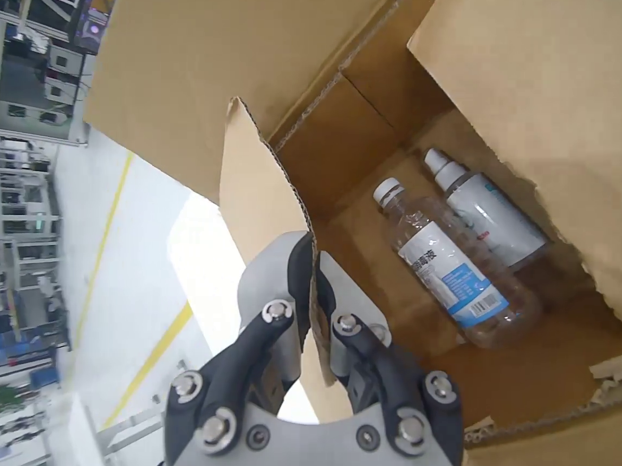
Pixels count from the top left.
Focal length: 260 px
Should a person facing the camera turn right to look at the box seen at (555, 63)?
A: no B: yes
A
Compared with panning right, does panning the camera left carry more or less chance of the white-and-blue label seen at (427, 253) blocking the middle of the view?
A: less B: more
A
